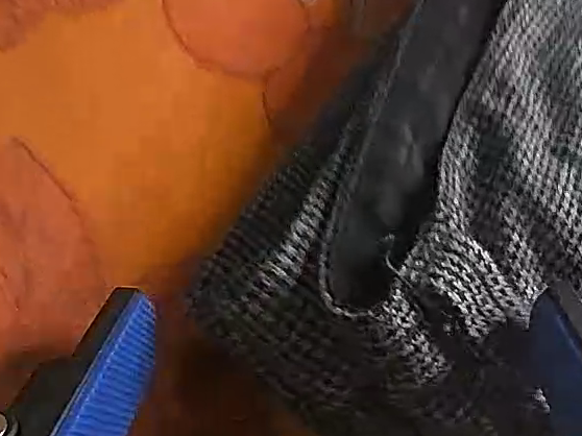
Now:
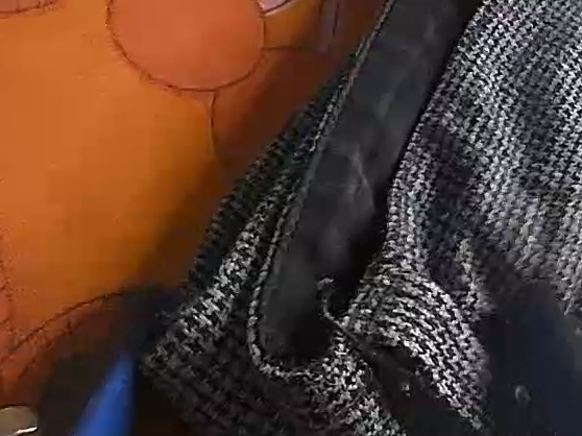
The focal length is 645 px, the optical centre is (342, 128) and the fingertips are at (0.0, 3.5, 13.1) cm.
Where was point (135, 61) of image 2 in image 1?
[191, 49]
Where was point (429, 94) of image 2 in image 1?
[468, 75]
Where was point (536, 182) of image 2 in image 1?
[564, 150]
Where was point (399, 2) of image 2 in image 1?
out of view
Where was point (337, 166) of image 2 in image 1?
[389, 137]
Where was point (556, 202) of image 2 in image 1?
out of view
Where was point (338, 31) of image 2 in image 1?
[367, 16]
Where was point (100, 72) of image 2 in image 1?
[161, 60]
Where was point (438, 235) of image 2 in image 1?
[483, 195]
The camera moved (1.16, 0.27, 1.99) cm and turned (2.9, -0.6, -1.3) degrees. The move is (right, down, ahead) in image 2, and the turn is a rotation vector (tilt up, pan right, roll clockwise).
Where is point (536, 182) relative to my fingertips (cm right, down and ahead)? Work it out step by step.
Same point in image 1: (564, 150)
Lens distortion: too large to triangulate
Depth ≈ 13.0 cm
Right of the camera ≈ 4.1 cm
Down from the camera ≈ 1.1 cm
From the fingertips = (right, down, depth) - fingertips = (4.1, 1.1, 13.0) - (0.0, 3.5, 13.1) = (4.1, -2.4, -0.1) cm
Between the fingers? no
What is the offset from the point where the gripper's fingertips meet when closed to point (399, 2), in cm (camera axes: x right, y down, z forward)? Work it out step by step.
Same point in image 1: out of view, so can't triangulate
Depth ≈ 15.0 cm
Right of the camera = (x - centre x) * depth / focal length = (399 - 342) * 15.0 / 645 = 1.3 cm
Down from the camera = (y - centre y) * depth / focal length = (2 - 128) * 15.0 / 645 = -2.9 cm
From the fingertips = (right, down, depth) - fingertips = (1.3, -2.9, 15.0) - (0.0, 3.5, 13.1) = (1.3, -6.4, 1.9) cm
Between the fingers? no
